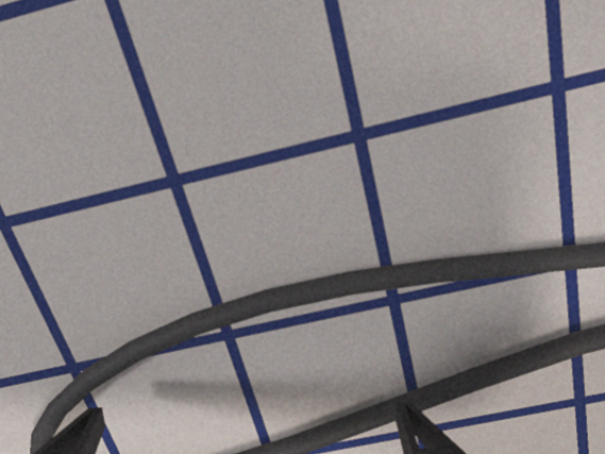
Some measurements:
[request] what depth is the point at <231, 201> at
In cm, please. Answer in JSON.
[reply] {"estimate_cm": 10.9}
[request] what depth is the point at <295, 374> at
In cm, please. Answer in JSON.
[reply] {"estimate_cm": 12.6}
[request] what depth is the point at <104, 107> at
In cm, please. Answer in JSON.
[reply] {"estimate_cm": 10.2}
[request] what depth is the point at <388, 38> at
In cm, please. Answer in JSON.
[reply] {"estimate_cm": 9.8}
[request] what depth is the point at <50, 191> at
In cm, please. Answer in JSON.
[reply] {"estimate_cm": 10.8}
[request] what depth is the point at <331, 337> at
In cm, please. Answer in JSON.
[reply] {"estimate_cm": 12.2}
